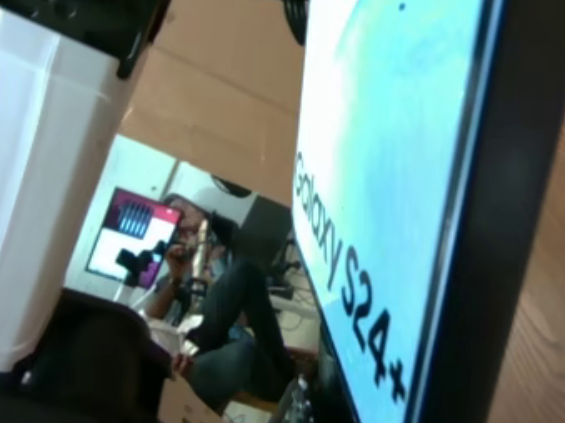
Answer this for the image: the surface at [0, 330] closer to the camera than the surface at [189, 97]? Return a boolean. Answer: True
Answer this for the image: the surface at [347, 209] closer to the camera than the surface at [129, 347]? Return a boolean. Answer: True
Answer this for the image: the surface at [334, 197] closer to the camera than the surface at [75, 169]? Return a boolean. Answer: True
Depth estimate for the surface at [337, 209], please. Answer: 7.3 centimetres
